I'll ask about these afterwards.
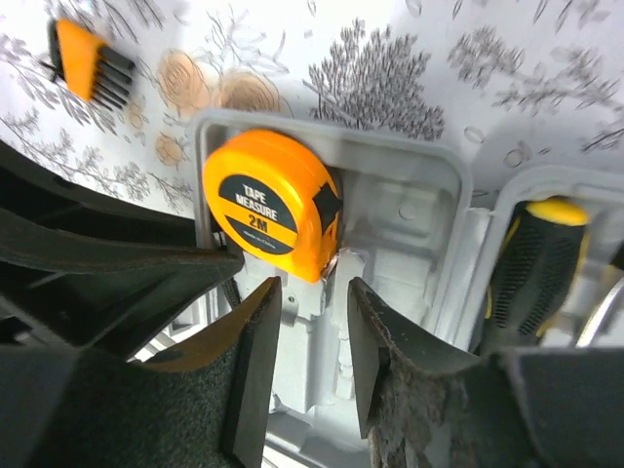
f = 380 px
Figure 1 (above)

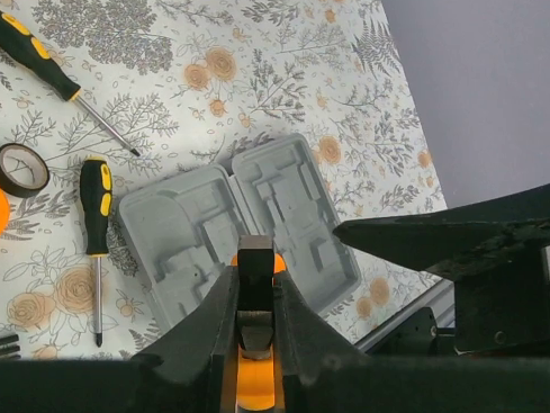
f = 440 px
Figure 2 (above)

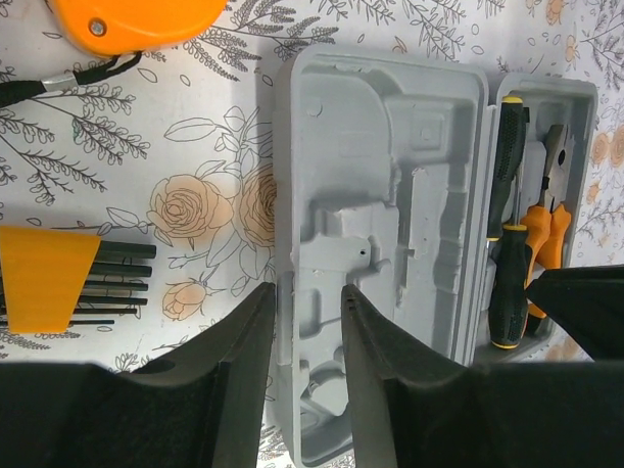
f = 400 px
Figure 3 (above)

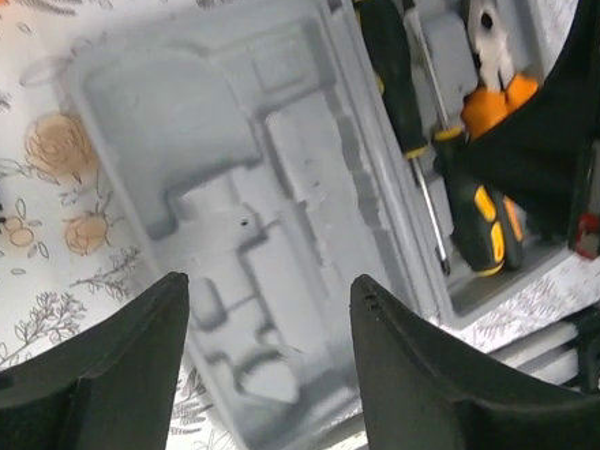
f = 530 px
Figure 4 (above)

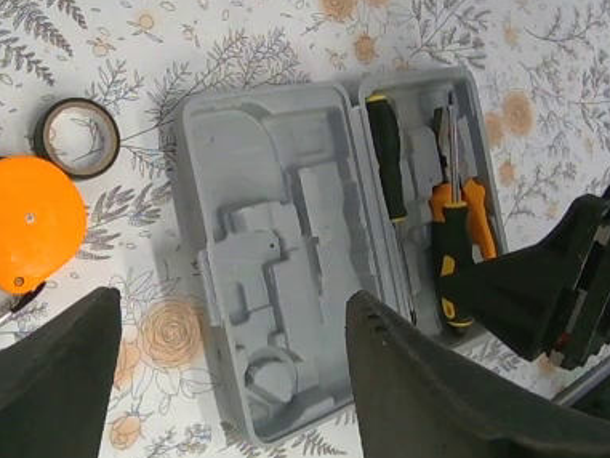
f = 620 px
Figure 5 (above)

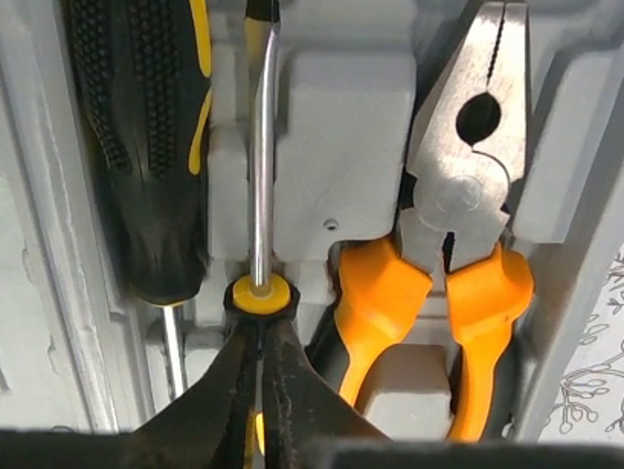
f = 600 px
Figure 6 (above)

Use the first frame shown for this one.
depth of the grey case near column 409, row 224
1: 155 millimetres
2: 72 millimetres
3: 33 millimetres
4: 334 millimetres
1: 155 millimetres
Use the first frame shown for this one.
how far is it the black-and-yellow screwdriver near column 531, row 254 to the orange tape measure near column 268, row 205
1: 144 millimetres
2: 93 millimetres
2: 93 millimetres
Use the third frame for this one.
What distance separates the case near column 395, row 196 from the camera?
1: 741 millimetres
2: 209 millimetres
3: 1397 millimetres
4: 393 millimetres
2: 209 millimetres
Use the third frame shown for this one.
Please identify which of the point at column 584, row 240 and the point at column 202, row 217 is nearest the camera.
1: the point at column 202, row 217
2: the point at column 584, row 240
1: the point at column 202, row 217
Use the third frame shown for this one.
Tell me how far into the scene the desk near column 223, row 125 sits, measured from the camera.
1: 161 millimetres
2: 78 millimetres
1: 161 millimetres
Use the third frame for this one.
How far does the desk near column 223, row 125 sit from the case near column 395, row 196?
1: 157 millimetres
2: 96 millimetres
2: 96 millimetres
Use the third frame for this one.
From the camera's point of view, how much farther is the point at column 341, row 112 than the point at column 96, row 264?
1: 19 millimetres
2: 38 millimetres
2: 38 millimetres
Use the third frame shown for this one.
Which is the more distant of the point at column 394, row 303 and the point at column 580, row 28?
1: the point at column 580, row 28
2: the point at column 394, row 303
1: the point at column 580, row 28
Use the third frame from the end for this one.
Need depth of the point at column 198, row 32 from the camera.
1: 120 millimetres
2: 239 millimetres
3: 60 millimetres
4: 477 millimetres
2: 239 millimetres
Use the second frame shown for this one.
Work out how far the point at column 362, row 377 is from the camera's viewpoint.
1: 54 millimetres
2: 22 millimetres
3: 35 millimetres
3: 35 millimetres
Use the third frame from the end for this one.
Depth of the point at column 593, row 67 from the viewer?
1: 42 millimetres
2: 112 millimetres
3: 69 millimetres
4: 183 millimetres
4: 183 millimetres
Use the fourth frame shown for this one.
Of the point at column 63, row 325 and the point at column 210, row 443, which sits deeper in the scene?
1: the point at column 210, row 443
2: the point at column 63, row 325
1: the point at column 210, row 443
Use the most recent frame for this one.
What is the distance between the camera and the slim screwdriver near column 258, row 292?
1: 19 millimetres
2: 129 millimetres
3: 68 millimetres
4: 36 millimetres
2: 129 millimetres
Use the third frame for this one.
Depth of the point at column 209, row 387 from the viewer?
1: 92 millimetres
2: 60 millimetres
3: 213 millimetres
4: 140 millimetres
2: 60 millimetres
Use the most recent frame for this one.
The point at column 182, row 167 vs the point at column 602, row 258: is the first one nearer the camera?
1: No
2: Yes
2: Yes
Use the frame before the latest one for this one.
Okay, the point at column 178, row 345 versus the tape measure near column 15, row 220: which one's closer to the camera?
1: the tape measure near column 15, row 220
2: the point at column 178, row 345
1: the tape measure near column 15, row 220
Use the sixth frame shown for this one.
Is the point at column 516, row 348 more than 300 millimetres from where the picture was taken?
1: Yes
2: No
2: No
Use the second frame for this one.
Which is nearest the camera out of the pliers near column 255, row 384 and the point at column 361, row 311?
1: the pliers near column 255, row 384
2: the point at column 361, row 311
1: the pliers near column 255, row 384
